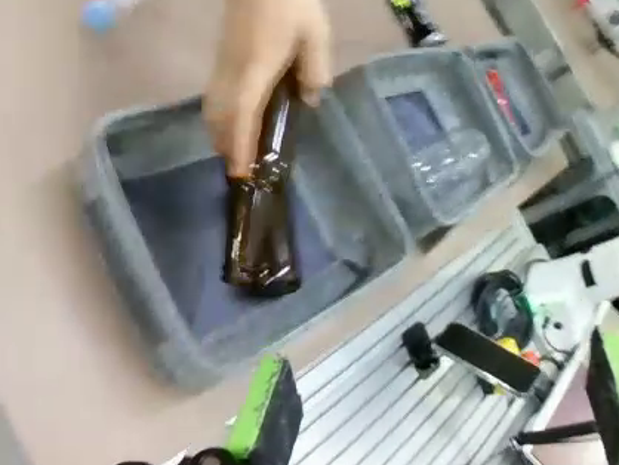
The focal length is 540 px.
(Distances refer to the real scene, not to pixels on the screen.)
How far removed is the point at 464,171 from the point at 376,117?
188 millimetres

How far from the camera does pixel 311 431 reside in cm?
66.9

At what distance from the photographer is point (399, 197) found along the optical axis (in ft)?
1.999

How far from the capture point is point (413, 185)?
59.4cm

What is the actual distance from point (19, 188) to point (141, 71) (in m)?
0.188

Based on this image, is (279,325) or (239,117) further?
(279,325)

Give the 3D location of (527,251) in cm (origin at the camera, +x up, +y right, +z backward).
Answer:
(-4.4, 49.3, -114.7)

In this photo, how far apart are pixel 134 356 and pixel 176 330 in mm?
69

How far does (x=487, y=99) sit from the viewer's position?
30.90 inches

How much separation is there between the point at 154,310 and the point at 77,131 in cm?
19.3

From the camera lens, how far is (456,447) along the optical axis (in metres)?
0.810

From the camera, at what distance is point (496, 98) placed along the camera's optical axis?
828 millimetres

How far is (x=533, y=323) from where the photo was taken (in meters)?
1.015

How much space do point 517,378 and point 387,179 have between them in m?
0.358

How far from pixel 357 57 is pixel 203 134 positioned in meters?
0.338

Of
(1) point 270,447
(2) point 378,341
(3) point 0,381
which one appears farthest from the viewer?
(2) point 378,341

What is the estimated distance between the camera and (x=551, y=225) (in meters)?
2.375

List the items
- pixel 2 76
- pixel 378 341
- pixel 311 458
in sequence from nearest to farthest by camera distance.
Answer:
pixel 2 76 → pixel 311 458 → pixel 378 341

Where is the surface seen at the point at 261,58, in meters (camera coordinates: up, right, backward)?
(0.127, -0.036, -0.378)

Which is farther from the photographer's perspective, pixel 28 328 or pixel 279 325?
pixel 279 325

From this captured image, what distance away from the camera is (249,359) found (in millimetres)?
445

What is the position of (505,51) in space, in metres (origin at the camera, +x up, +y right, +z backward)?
(0.379, 0.407, -1.025)

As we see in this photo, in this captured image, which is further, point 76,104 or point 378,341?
point 378,341
